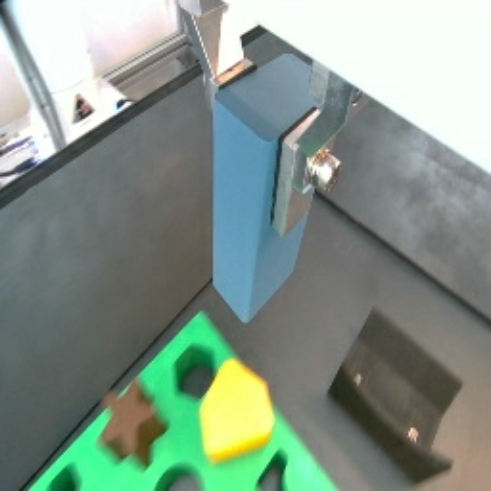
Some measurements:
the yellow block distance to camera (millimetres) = 285
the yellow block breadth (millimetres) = 68
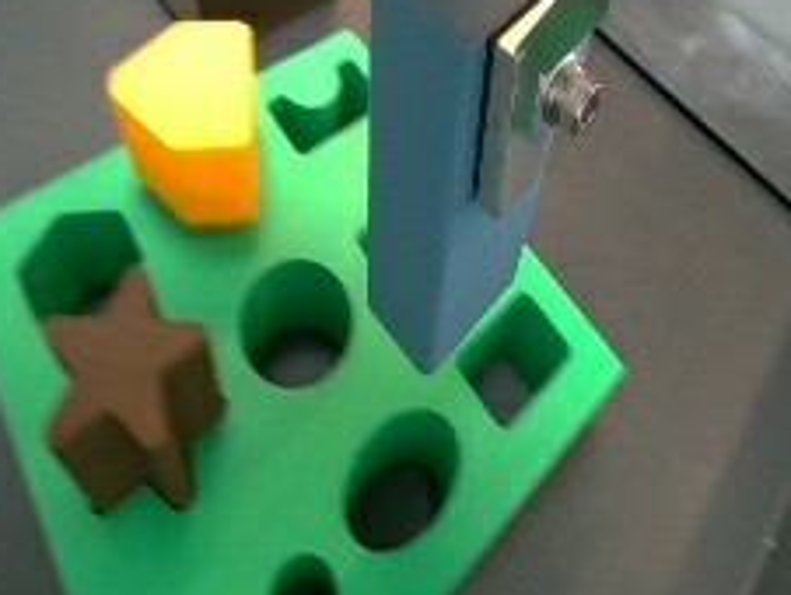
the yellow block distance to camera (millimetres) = 239
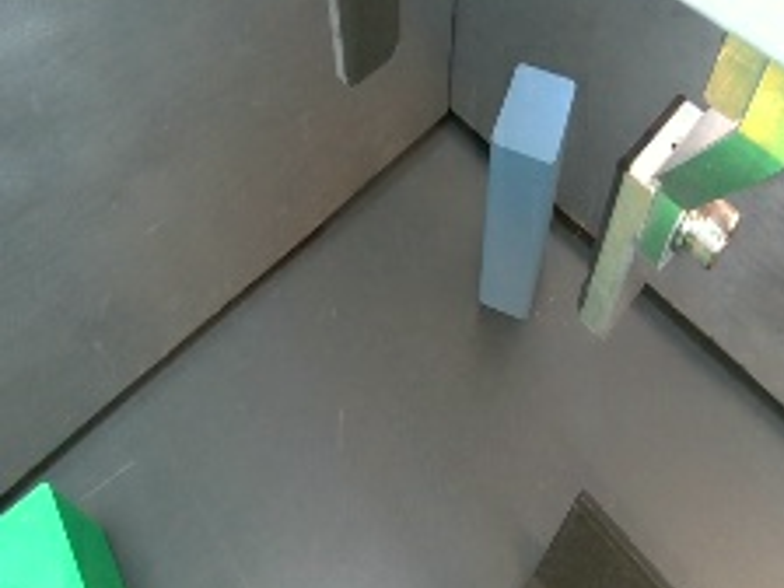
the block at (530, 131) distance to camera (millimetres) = 266
